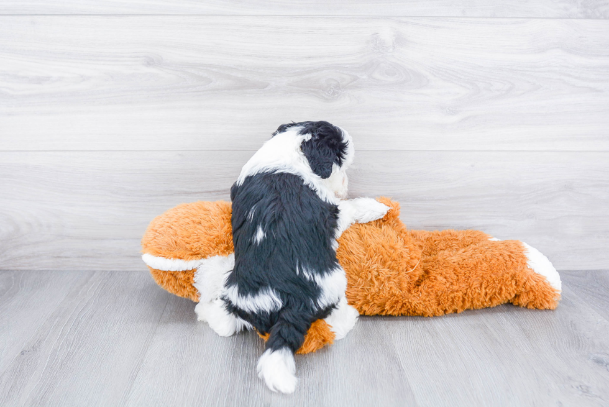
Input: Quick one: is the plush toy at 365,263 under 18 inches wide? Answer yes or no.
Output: Yes.
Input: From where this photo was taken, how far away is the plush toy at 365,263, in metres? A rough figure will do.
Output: It's 0.71 metres away.
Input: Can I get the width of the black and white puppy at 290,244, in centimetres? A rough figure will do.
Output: That'd be about 12 centimetres.
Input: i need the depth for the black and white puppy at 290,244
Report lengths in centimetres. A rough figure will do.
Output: Around 64 centimetres.
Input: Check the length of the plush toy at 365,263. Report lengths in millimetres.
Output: close to 523 millimetres
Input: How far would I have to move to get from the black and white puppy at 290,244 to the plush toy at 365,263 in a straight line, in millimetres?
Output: Approximately 120 millimetres.
